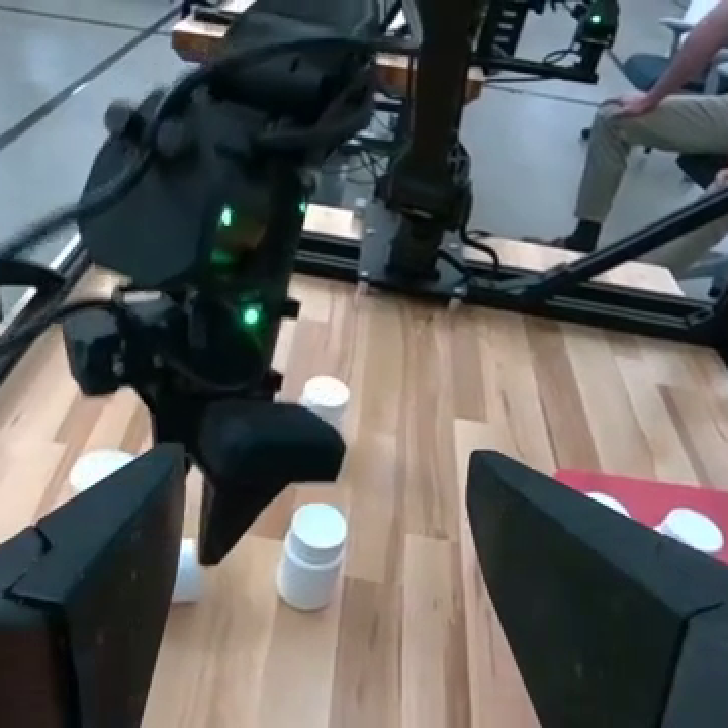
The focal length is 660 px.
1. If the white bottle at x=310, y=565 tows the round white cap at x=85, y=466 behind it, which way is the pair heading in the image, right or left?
Right
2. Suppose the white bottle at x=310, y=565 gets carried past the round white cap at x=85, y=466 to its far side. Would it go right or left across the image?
Left
